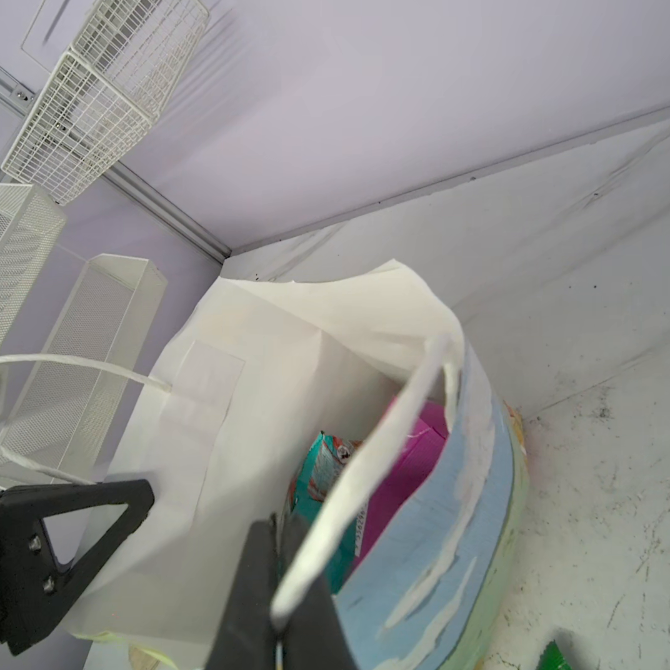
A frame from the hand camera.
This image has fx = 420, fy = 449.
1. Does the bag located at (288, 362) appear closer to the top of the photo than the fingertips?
Yes.
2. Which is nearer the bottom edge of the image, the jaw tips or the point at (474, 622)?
The point at (474, 622).
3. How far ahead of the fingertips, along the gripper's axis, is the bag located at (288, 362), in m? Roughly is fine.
About 0.17 m.
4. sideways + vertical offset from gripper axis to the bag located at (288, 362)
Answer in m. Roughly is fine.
Right: 0.01 m and down: 0.07 m.
